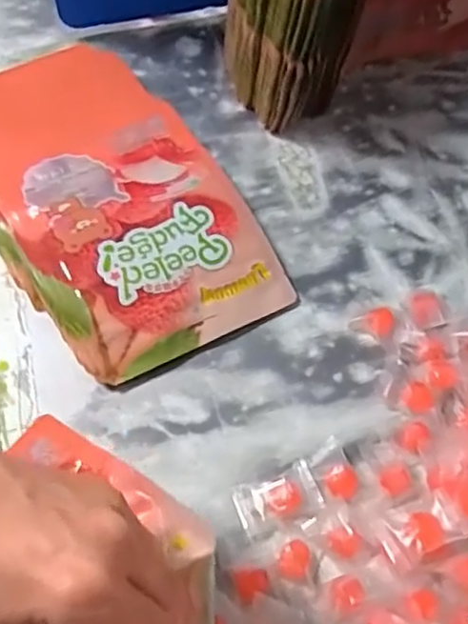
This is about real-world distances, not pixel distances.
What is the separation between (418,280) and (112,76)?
0.326 m

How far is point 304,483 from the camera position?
1.353 ft

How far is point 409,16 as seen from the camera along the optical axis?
0.595 meters

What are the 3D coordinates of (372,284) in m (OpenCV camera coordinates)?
(0.108, -0.021, 0.501)

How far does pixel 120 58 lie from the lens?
60.1cm

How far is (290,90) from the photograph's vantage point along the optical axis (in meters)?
0.537

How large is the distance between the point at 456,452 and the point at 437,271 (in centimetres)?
16.2

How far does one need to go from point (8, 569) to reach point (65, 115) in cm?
43.0

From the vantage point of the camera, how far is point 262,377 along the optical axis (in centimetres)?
45.9

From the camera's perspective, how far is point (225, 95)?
608mm

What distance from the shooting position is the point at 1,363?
17.95 inches

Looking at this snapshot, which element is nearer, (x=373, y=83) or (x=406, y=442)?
(x=406, y=442)

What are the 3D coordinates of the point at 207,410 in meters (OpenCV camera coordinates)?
(-0.018, 0.069, 0.446)

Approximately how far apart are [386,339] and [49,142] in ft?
1.048

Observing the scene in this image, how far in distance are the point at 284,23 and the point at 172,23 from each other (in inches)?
8.51

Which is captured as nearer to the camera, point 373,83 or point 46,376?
point 46,376

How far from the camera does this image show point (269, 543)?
0.392 m

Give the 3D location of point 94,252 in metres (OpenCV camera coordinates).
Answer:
(-0.101, -0.042, 0.471)

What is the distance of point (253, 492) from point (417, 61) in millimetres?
460

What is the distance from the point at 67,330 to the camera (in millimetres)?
454
